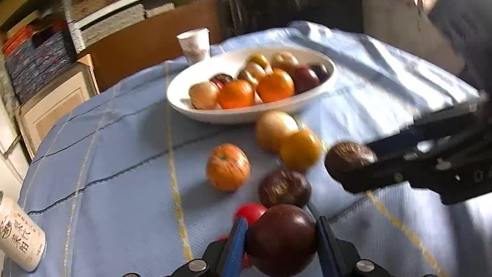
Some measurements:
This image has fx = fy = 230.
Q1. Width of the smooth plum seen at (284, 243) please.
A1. 0.037 metres

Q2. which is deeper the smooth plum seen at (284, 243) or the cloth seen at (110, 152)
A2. the cloth

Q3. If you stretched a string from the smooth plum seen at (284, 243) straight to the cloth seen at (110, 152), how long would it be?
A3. 0.308 metres

